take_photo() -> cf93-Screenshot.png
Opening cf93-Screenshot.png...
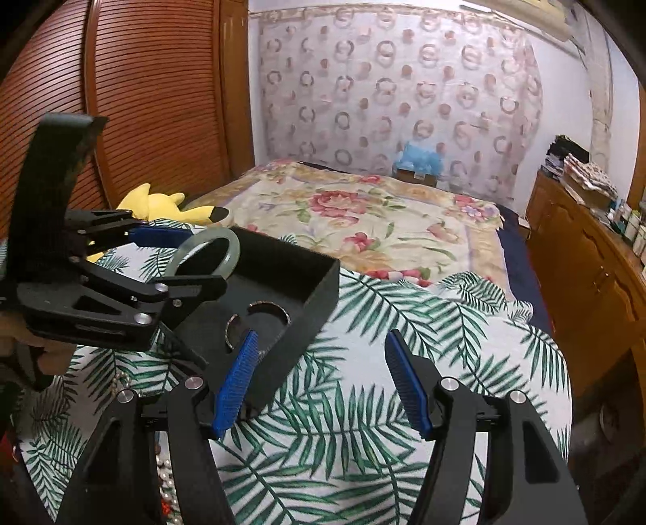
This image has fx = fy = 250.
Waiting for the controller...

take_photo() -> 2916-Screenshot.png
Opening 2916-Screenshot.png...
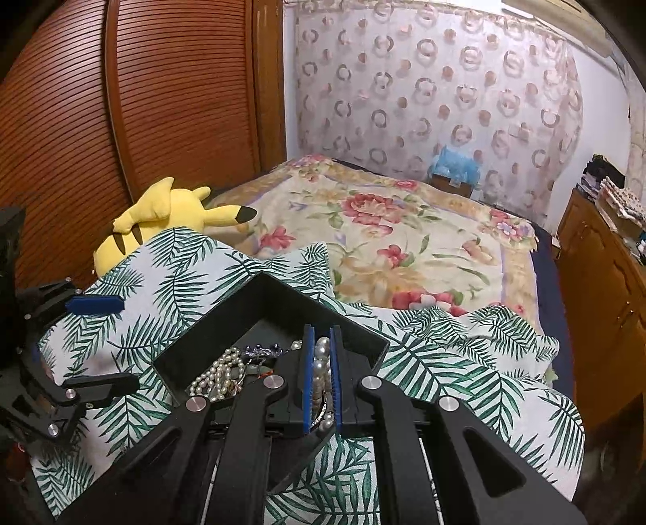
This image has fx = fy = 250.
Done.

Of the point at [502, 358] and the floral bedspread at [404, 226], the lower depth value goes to the point at [502, 358].
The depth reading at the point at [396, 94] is 144.2 centimetres.
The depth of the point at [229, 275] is 29.4 centimetres.
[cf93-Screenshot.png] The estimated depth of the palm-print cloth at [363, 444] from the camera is 14.3 centimetres.
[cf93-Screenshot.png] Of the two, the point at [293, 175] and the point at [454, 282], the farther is the point at [293, 175].
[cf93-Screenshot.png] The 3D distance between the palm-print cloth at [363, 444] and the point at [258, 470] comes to 7.7 centimetres.
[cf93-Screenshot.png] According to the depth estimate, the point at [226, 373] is 8.4 centimetres from the camera.
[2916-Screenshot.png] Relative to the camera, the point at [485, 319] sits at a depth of 47.0 centimetres.
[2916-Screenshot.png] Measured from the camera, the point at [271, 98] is 168.9 centimetres away.
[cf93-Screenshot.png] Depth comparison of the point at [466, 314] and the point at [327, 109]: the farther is the point at [327, 109].
